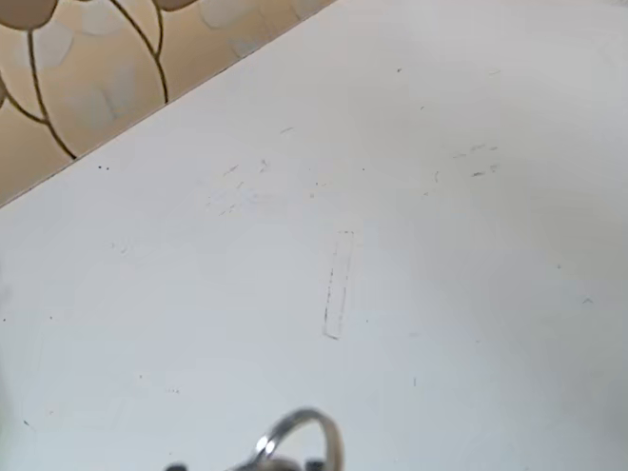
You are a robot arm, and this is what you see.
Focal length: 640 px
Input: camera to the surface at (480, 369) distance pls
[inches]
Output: 16.3 inches.
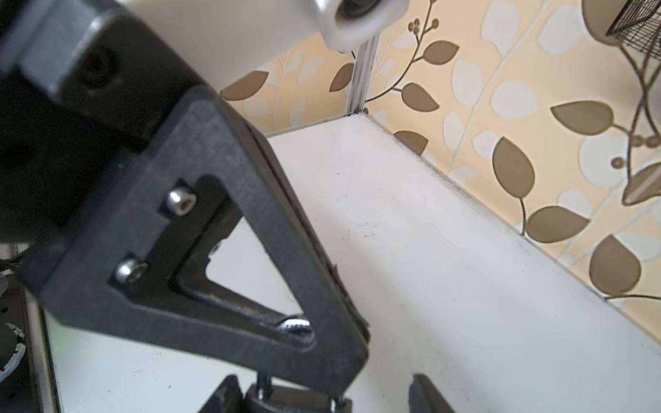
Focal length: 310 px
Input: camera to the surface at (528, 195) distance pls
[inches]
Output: 23.8 inches.
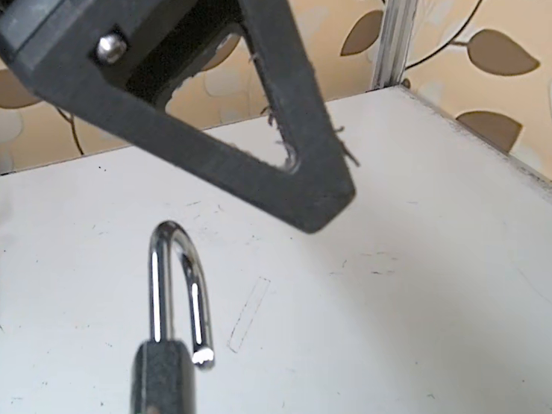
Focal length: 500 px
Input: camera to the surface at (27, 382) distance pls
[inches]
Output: 15.9 inches.
